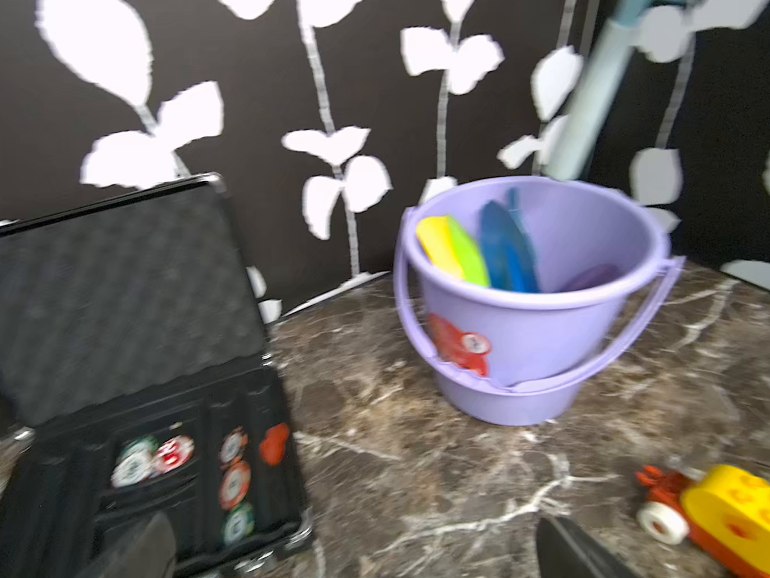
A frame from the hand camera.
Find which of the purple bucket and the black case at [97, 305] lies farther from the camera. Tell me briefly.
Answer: My answer is the black case.
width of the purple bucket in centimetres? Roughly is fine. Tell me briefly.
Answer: Probably around 23 centimeters.
